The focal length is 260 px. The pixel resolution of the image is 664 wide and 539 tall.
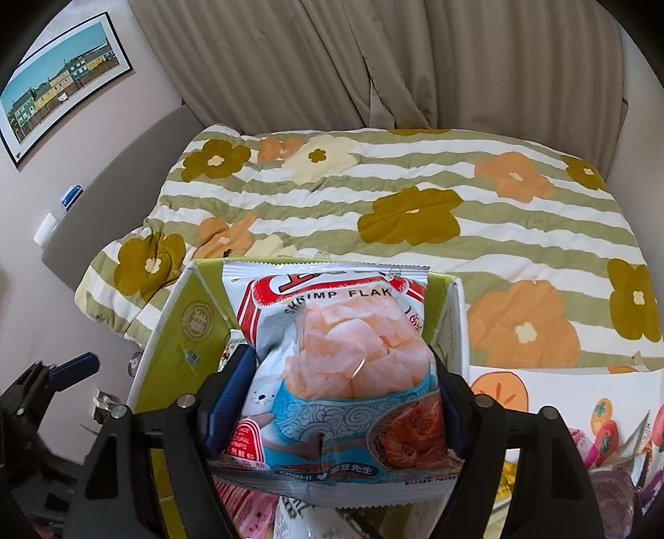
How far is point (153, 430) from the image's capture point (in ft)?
0.192

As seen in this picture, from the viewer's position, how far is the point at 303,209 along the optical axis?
2.440ft

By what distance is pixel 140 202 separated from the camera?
83.1cm

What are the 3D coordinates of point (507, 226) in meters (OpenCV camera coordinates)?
(0.447, -0.145, 0.530)

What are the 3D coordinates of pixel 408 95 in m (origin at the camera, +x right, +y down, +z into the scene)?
(0.297, -0.744, 0.771)

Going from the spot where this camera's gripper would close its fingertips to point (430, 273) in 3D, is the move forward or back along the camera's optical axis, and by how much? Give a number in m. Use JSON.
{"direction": "forward", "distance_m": 0.038}

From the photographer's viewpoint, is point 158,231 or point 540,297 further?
point 158,231

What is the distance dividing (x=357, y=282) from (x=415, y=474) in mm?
83

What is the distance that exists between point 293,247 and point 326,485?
620mm

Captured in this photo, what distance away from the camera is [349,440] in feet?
0.241

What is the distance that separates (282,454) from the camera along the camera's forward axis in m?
0.072

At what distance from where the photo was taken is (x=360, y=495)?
6.9cm

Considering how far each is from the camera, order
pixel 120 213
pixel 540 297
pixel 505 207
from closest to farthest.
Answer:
1. pixel 540 297
2. pixel 505 207
3. pixel 120 213

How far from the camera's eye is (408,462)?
7.1cm

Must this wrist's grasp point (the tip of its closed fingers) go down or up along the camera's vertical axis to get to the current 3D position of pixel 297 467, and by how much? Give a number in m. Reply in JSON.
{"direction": "down", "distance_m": 0.027}

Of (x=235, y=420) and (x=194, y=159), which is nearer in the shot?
(x=235, y=420)

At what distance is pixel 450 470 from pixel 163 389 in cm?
25.1

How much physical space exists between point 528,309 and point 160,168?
1428mm

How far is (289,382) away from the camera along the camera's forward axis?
85 millimetres

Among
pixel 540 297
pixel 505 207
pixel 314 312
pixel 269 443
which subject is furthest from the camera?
pixel 505 207

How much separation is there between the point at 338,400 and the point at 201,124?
1.535 metres

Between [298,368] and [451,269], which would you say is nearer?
[298,368]

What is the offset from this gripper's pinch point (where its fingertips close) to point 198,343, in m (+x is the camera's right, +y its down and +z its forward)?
(-0.148, 0.029, 0.115)

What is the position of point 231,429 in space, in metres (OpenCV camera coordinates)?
(-0.038, 0.054, 0.077)

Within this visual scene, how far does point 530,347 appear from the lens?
1.230 ft

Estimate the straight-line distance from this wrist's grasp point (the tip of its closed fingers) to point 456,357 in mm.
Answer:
77

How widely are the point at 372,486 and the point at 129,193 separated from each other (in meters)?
1.230
